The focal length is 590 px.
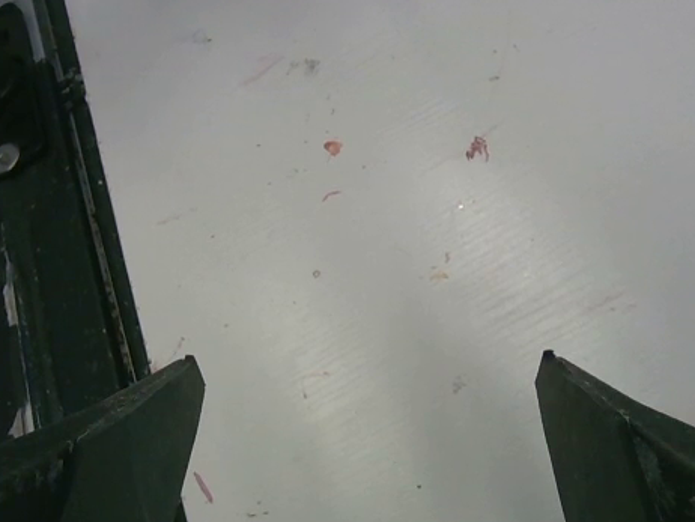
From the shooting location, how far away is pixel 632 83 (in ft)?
1.060

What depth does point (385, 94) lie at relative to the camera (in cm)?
38.3

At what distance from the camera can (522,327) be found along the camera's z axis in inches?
11.39

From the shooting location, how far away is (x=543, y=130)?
33.1 centimetres

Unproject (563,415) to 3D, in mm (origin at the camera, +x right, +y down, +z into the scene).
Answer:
(47, 33, 123)

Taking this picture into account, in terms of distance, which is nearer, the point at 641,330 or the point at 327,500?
the point at 641,330

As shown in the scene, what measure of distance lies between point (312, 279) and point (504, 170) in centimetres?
12.6

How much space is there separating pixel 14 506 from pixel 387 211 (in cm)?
28.3

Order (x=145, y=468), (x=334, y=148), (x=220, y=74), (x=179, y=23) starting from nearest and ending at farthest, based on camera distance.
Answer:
(x=145, y=468), (x=334, y=148), (x=220, y=74), (x=179, y=23)

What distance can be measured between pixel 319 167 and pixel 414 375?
15.0 cm

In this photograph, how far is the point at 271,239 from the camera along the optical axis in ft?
1.207

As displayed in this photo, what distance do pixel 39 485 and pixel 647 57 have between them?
0.354 meters

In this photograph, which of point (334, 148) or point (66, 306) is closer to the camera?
point (334, 148)

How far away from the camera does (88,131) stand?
48.1cm

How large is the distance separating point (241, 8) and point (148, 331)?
259 millimetres

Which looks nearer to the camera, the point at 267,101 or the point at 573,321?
the point at 573,321

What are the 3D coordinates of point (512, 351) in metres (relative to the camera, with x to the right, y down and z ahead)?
(0.082, 0.045, 0.286)

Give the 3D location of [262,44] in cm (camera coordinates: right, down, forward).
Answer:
(-6.1, -15.7, 44.4)

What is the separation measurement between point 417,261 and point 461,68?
0.132 metres

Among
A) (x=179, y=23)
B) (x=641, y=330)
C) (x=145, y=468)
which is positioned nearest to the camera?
(x=145, y=468)

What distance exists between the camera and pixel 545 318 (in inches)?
11.30

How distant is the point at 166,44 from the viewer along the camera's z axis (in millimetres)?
485

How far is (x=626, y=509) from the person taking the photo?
0.088 meters
